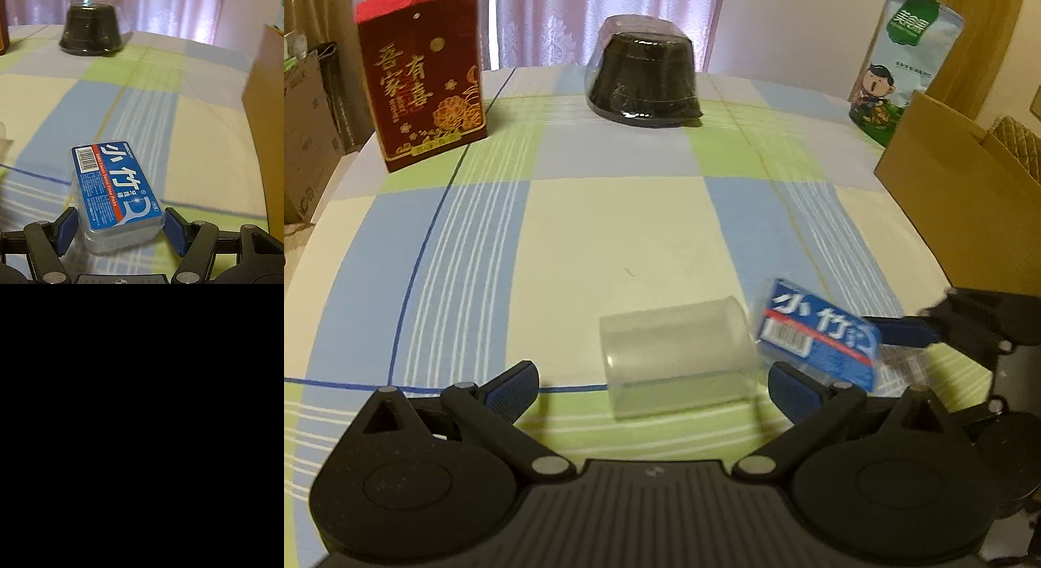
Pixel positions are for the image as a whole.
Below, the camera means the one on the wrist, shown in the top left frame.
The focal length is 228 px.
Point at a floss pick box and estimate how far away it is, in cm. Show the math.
Pixel: (117, 191)
Edge pixels: (76, 202), (150, 186)
Span in the image = sqrt((150 - 76)^2 + (202 - 186)^2) = 76 px
Physical span: about 4.6 cm
Depth = focal length * physical span / span in the image = 228 * 4.6 / 76 = 13.8 cm
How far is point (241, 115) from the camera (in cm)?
28.5
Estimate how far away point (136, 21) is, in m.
1.208
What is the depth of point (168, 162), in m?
0.219
